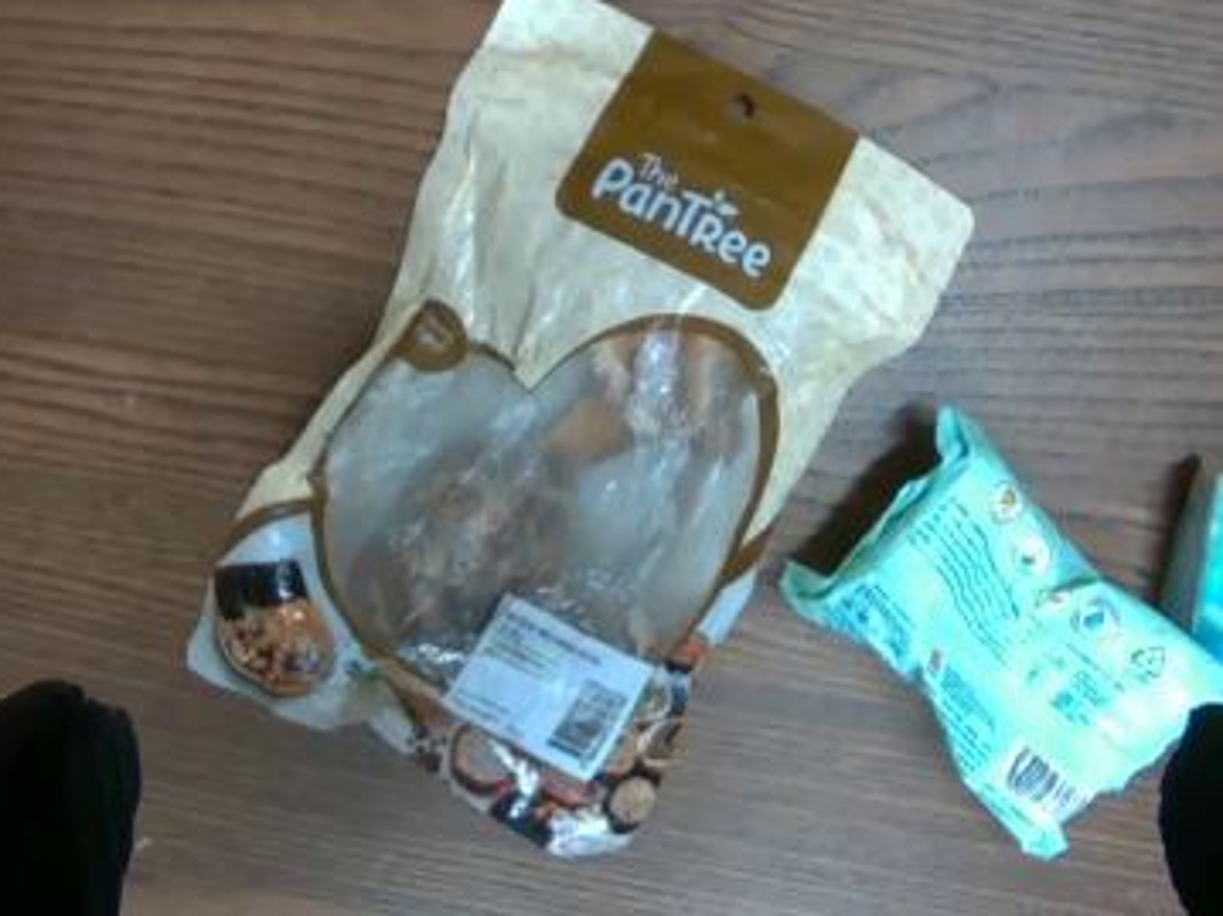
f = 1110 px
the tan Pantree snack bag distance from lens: 30.5 centimetres
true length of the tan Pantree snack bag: 21.7 centimetres
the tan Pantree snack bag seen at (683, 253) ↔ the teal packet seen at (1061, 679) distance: 16.0 centimetres
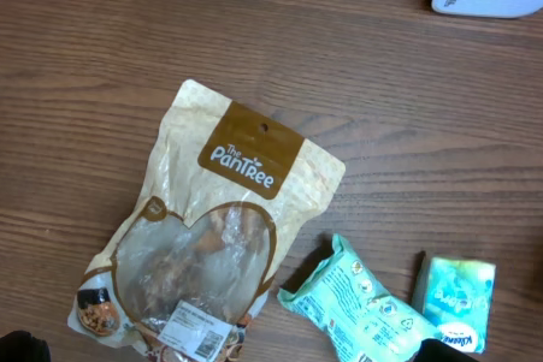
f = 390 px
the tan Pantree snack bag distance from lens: 30.5 centimetres
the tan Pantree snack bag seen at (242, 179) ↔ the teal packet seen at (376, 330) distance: 16.0 centimetres
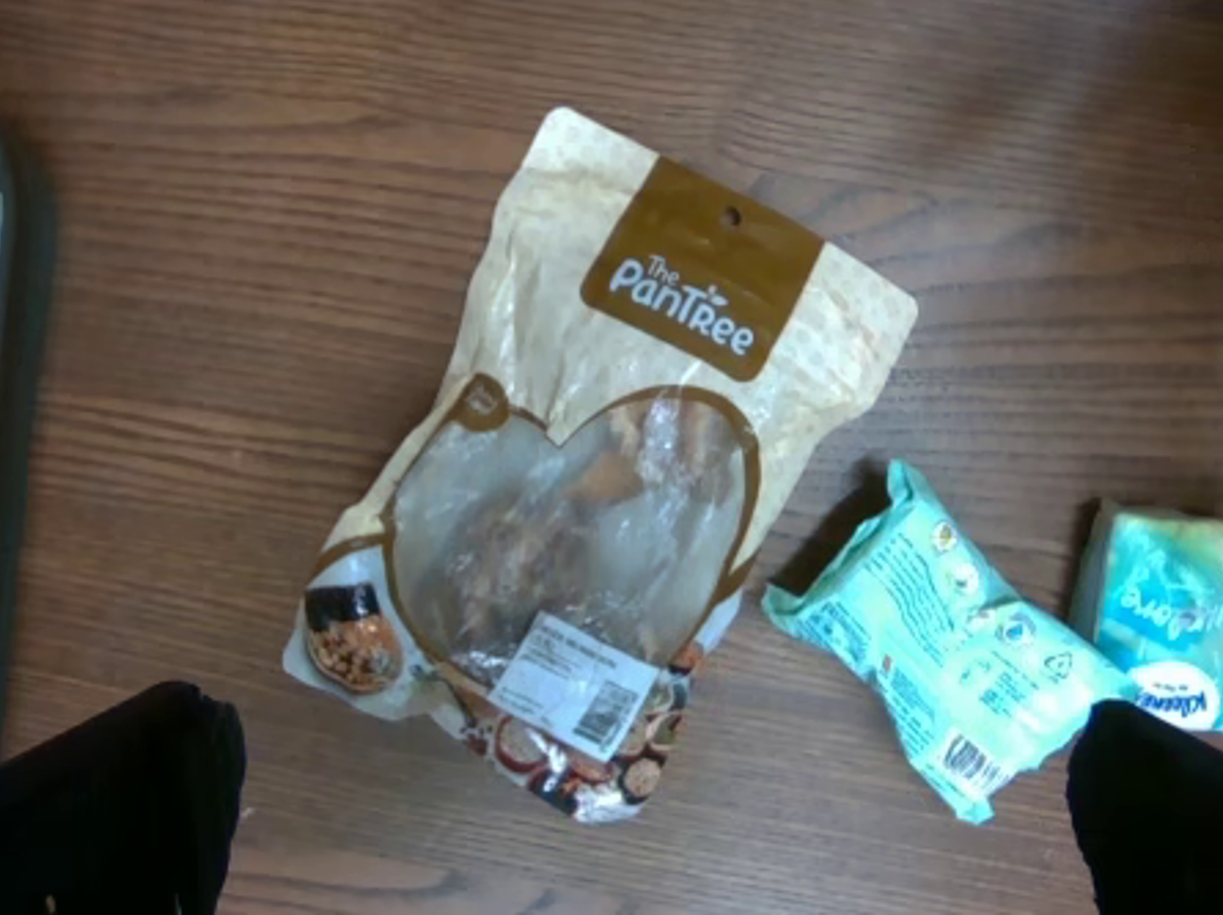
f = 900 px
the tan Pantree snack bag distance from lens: 30.5 centimetres
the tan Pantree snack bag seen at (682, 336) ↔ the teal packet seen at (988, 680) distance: 16.0 centimetres
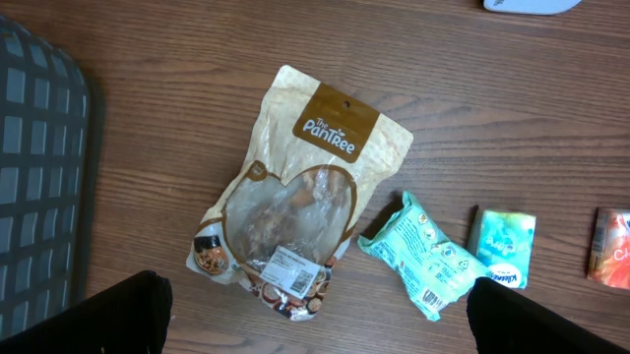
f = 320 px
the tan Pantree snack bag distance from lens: 30.6 centimetres
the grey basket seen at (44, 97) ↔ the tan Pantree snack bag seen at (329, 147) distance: 23.6 centimetres
